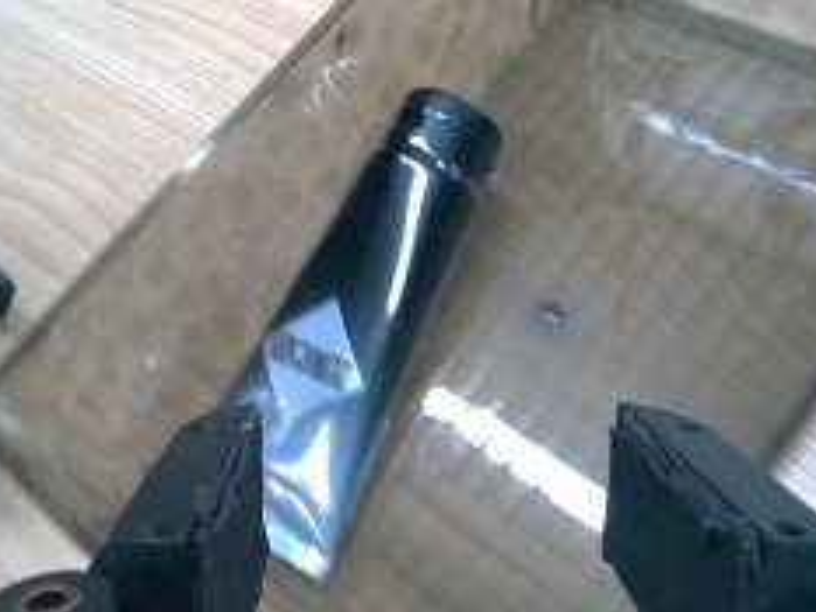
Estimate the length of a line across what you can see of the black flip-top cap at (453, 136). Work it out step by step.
Actual size ~ 3.3 cm
Edges: (400, 110), (498, 158)
Size in pixels = sqrt((498 - 400)**2 + (158 - 110)**2) = 109 px
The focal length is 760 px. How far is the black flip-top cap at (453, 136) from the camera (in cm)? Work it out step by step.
Depth = focal length * actual size / size in pixels = 760 * 3.3 / 109 = 23.0 cm
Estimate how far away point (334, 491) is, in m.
0.221
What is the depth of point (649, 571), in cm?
9.0
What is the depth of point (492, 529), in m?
0.218
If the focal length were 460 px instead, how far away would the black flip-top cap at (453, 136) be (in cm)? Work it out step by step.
Depth = focal length * actual size / size in pixels = 460 * 3.3 / 109 = 13.9 cm
